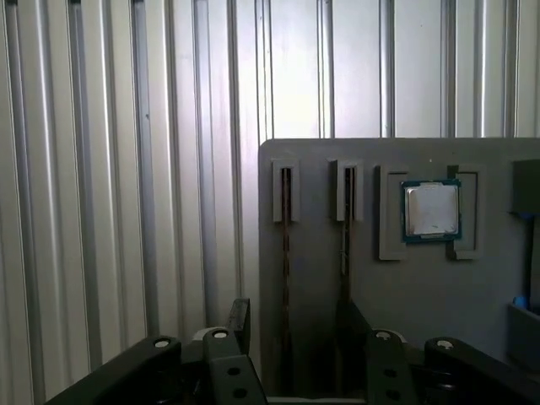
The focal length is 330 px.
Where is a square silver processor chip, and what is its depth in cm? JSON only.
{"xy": [432, 202], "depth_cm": 19.6}
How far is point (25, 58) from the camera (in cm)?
20.8
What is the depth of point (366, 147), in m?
0.206
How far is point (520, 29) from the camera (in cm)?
20.8
